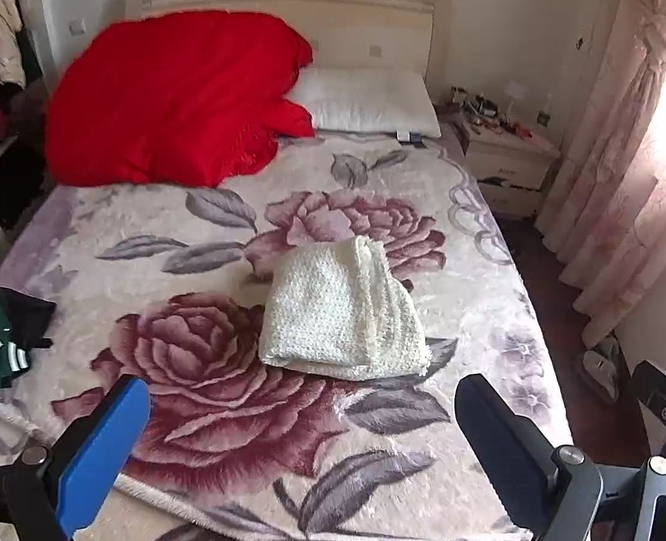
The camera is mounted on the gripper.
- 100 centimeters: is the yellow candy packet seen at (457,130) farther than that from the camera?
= yellow candy packet not found
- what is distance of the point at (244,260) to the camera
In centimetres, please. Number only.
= 78.8
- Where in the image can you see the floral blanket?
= (201,467)
